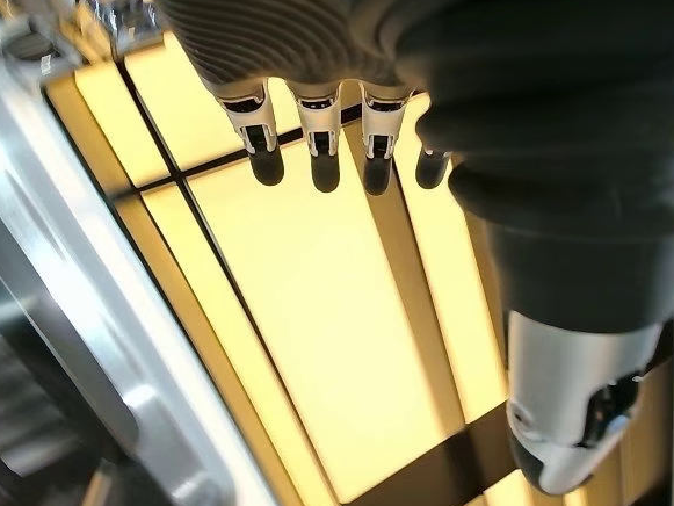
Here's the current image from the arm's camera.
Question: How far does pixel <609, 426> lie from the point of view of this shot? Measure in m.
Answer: around 0.067 m

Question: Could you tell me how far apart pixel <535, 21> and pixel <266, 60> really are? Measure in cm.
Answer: around 5.6 cm

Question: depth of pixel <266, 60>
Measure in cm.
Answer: around 8.1 cm

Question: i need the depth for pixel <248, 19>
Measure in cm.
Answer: around 7.0 cm

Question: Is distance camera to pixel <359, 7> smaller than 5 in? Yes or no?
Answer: yes

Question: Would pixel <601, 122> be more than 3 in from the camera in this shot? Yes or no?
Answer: no

